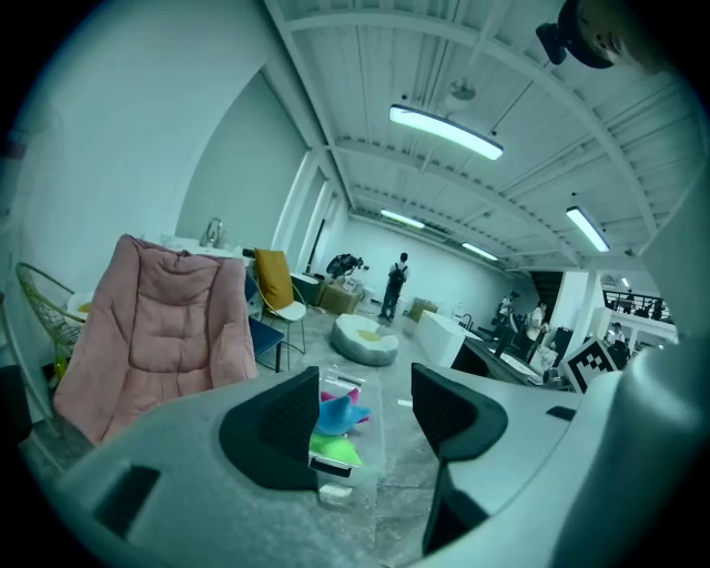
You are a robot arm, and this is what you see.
Tell me the distance from the viewpoint to the bin seen at (x=372, y=438). In centimeters, please. No need to be exact. Just the number.
Answer:
70
Tell me the distance from the viewpoint to the blue pillow seen at (x=338, y=413). In centimeters, please. No need to be exact. Just the number.
Answer:
66
Tell me the distance from the viewpoint to pixel (x=317, y=219). In centimeters, please. No need to be exact. Just the number.
Answer:
327
Tell me the distance from the viewpoint to pixel (x=404, y=235). In centimeters, please. No need to be exact. Just the number.
Answer:
476
Tell me the distance from the viewpoint to pixel (x=347, y=204). In centimeters, please. No need to be exact. Just the number.
Answer:
444
Tell me the distance from the viewpoint to pixel (x=279, y=240). In centimeters, please. No need to be exact. Just the number.
Answer:
230
Which one's nearer, pixel (x=297, y=150) or pixel (x=363, y=393)?
Answer:
pixel (x=363, y=393)
